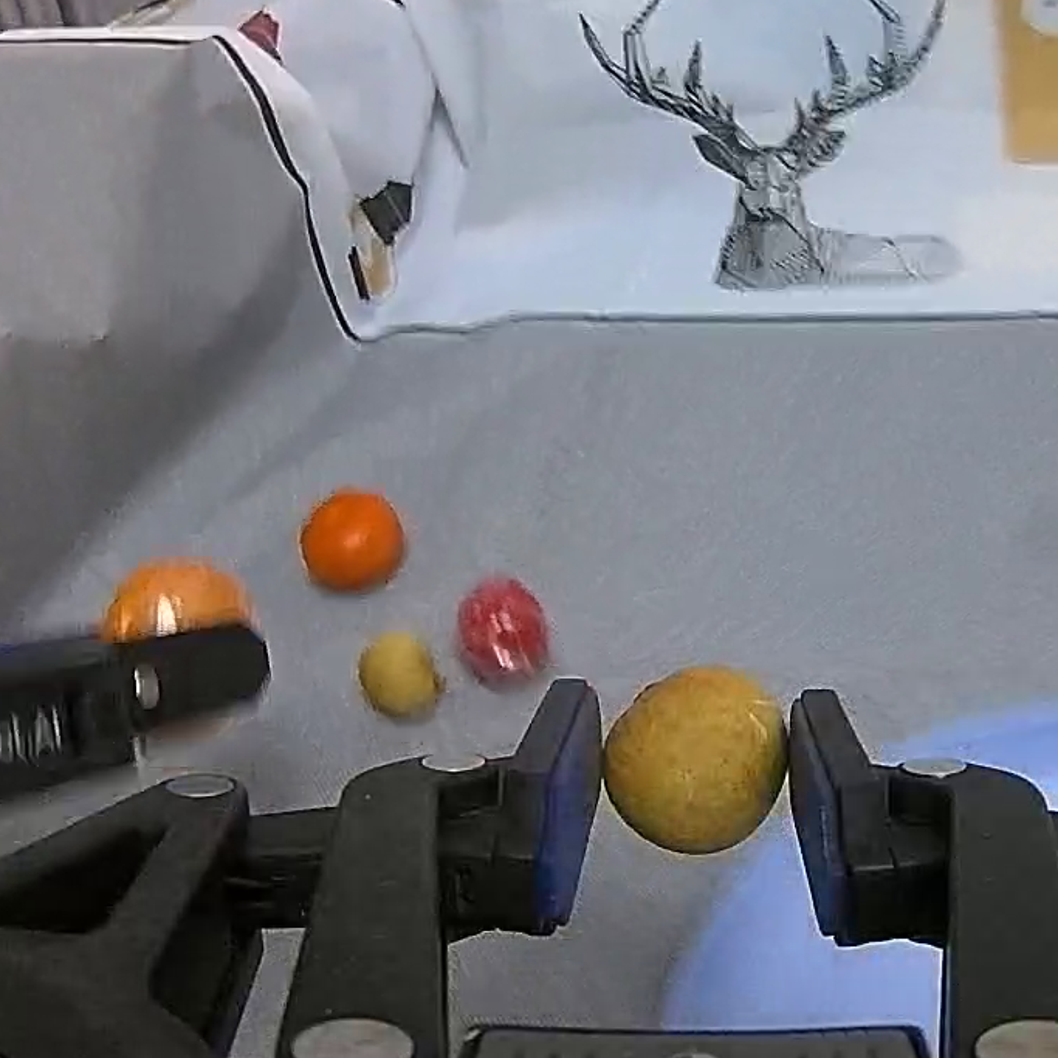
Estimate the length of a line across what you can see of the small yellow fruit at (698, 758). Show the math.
Actual size ≈ 2.3 cm
Opposite edges: (638, 831), (759, 686)
Size in the image = √((759 - 638)² + (831 - 686)²) = 189 px
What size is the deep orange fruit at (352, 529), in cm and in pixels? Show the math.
Actual size ≈ 3.7 cm
Opposite edges: (352, 488), (352, 590)
Size in the image = 590 - 488 = 102 px
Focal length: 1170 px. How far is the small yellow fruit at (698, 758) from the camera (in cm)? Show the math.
Depth = focal length · actual size / size in the image = 1170 · 2.3 / 189 = 14.2 cm
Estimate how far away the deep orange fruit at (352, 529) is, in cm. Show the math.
Depth = focal length · actual size / size in the image = 1170 · 3.7 / 102 = 42.4 cm
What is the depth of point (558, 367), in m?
0.523
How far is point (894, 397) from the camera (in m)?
0.473
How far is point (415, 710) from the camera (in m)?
0.353
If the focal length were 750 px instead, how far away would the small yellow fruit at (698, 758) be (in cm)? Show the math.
Depth = focal length · actual size / size in the image = 750 · 2.3 / 189 = 9.1 cm
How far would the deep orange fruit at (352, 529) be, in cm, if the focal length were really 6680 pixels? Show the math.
Depth = focal length · actual size / size in the image = 6680 · 3.7 / 102 = 242.3 cm
